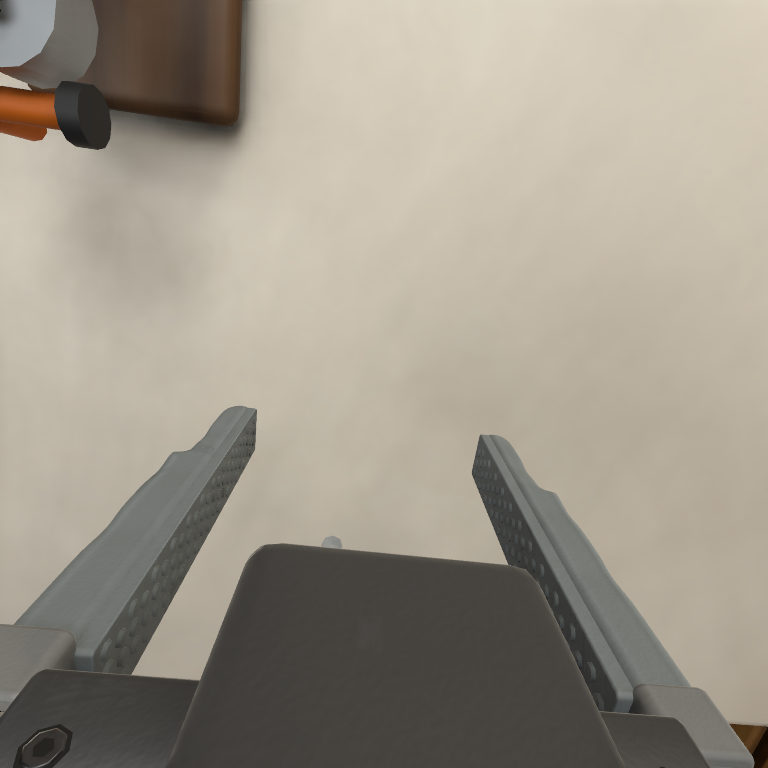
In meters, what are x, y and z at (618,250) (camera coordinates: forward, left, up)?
(0.284, -0.147, 0.084)

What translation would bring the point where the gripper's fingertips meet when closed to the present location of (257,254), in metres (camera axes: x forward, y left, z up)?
(0.113, 0.072, 0.102)

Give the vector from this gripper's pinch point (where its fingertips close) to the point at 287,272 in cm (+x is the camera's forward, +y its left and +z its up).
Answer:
(11.7, 5.4, 9.1)

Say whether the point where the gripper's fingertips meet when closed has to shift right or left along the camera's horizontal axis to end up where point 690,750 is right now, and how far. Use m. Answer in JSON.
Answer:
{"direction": "right", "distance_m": 0.043}

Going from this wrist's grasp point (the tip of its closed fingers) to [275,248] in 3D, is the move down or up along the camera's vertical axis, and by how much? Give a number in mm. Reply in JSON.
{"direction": "up", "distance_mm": 105}

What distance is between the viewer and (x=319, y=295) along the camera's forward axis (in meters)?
0.289

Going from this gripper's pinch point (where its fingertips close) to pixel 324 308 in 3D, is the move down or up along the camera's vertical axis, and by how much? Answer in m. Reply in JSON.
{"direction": "up", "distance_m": 0.070}

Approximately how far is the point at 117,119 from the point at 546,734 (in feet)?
1.070

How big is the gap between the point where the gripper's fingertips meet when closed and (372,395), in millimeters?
145

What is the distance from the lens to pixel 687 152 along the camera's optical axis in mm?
267

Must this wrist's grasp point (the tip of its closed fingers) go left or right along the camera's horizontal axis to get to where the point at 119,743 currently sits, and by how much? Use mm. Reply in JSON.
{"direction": "left", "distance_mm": 22}

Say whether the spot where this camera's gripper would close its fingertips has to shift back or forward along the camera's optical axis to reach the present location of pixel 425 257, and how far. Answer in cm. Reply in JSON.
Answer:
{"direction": "forward", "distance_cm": 11.5}

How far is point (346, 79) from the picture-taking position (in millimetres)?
251

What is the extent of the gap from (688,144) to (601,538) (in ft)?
0.904

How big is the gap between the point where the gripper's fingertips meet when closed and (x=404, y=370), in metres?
0.143

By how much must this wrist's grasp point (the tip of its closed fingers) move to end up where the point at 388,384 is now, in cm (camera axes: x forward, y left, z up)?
(14.2, -0.9, 2.1)

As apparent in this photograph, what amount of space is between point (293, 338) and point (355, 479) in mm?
113

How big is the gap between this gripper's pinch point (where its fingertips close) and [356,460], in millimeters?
164

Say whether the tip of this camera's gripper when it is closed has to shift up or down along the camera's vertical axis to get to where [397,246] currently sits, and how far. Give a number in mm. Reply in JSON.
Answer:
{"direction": "up", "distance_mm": 107}

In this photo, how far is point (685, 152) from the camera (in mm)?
267
